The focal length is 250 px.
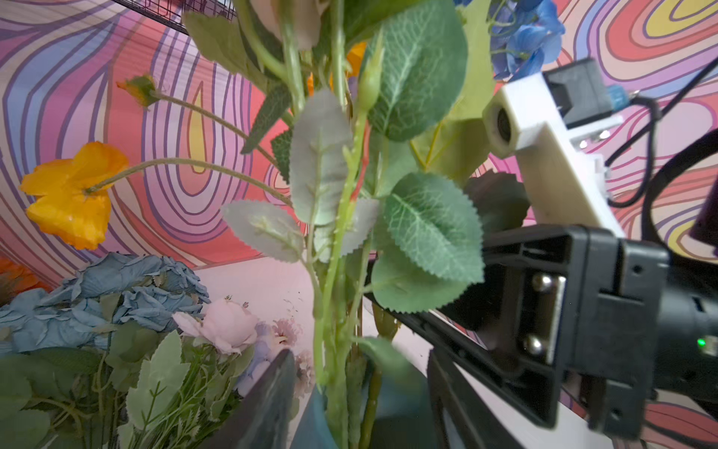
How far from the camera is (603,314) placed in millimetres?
86

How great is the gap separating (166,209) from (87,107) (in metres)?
0.17

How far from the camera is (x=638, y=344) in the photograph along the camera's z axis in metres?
0.08

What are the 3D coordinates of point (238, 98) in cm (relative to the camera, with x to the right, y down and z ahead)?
(-23.7, -21.9, 48.2)

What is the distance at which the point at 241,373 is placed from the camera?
0.23 metres

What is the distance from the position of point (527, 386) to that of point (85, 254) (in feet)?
1.91

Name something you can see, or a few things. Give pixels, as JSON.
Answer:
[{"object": "green stems", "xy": [334, 369]}]

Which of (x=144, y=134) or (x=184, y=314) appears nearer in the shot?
(x=184, y=314)

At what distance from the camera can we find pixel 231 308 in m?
0.24

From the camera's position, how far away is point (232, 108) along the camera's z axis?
48.1 centimetres

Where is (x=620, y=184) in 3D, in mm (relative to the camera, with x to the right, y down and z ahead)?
(468, -62, 452)

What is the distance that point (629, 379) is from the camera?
0.277 ft

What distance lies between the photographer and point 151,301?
0.27 metres

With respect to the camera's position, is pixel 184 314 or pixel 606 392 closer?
pixel 606 392

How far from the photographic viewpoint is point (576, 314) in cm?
8.8

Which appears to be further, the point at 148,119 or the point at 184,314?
the point at 148,119

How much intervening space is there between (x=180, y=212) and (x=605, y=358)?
1.907 ft

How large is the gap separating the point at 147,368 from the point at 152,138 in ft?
1.16
